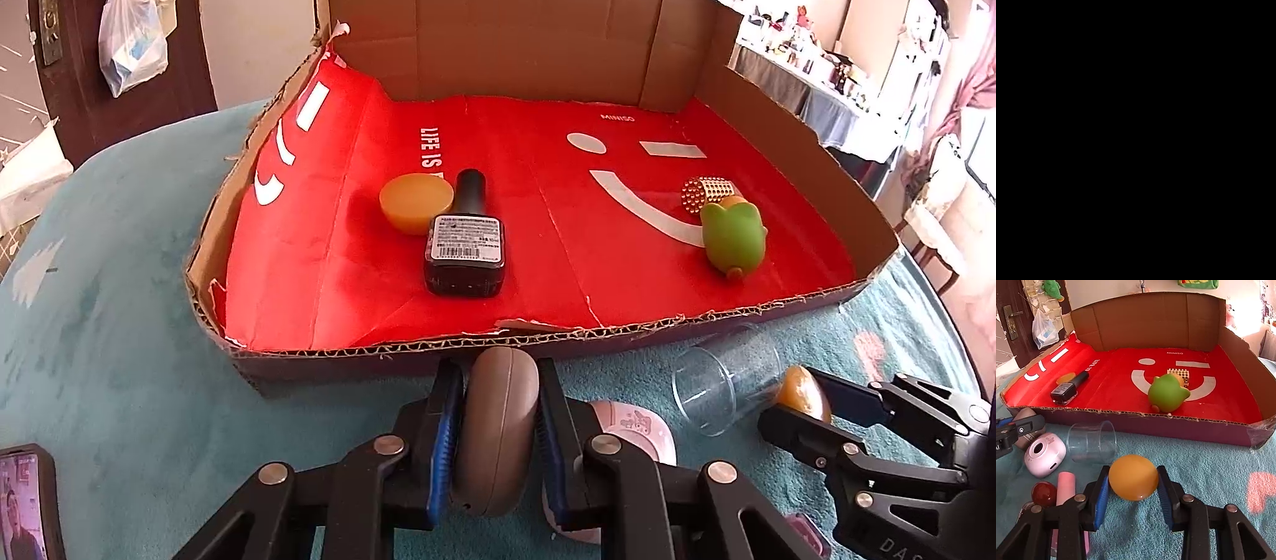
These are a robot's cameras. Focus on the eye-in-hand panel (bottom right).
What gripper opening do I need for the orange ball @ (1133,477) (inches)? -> 1.4 inches
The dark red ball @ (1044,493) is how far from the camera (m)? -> 0.106 metres
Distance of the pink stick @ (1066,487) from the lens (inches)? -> 4.5 inches
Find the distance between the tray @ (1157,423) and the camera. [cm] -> 12.2 centimetres
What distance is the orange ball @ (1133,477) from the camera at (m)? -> 0.105 metres
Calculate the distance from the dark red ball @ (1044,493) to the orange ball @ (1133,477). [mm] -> 80 millimetres
